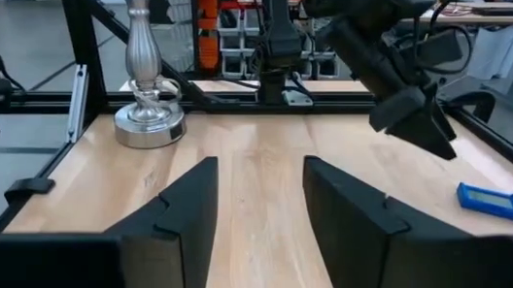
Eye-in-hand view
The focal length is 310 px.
The small clock lies ahead of the gripper tips, along the gripper axis, by twenty-four centimetres.
Measured left/right from the fingertips, the small clock sits thirty-two centimetres to the right.
